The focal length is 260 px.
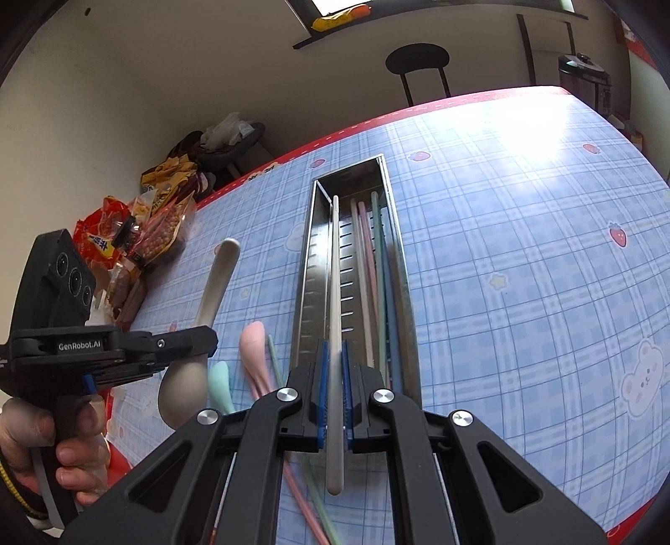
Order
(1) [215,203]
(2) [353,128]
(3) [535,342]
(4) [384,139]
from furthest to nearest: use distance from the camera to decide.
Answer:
(1) [215,203], (2) [353,128], (4) [384,139], (3) [535,342]

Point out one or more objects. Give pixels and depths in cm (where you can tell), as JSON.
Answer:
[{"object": "tray", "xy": [401, 268], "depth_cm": 18.7}, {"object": "white chopstick", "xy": [335, 293]}]

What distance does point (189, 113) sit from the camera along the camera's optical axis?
94.5 cm

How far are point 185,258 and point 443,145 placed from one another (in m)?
0.510

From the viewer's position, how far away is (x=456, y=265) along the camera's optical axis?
211 mm

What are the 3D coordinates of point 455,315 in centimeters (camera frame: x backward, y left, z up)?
(-18.9, -9.9, -3.0)

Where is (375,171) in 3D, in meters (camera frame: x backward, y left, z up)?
(-0.293, -0.051, 0.130)

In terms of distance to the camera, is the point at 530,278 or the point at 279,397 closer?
the point at 279,397

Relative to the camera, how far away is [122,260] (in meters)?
0.436

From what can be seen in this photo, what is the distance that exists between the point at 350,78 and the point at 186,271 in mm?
1017

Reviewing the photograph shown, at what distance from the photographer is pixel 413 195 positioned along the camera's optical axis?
0.275m

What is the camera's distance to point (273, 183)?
1.466 ft

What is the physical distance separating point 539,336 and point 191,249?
565mm

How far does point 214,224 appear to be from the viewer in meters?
0.479

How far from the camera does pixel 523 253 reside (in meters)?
0.183

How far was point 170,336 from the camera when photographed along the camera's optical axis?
137mm

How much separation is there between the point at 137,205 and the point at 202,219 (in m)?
0.459

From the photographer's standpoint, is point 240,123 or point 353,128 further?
point 240,123
